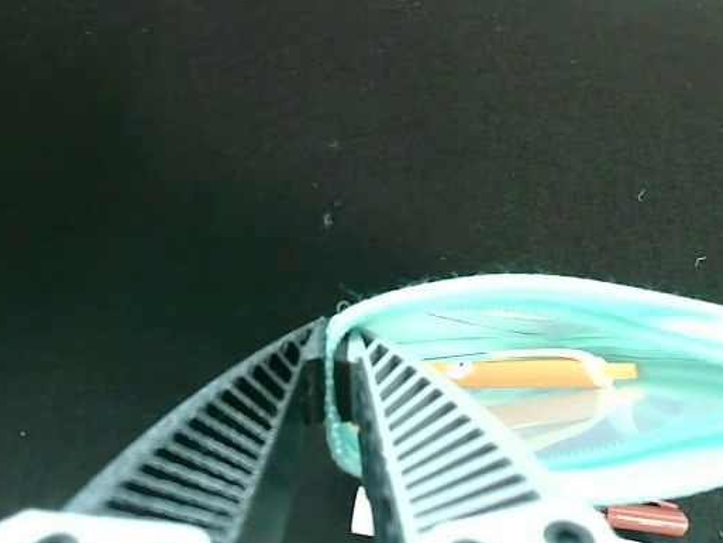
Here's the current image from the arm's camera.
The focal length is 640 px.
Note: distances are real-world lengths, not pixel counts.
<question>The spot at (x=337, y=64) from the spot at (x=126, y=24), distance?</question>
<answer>~10.2 cm</answer>
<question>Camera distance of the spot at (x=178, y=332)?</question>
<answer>~29.1 cm</answer>
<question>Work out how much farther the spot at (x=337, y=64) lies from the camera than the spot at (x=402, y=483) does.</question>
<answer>~21.9 cm</answer>
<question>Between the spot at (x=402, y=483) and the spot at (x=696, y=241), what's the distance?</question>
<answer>~27.6 cm</answer>
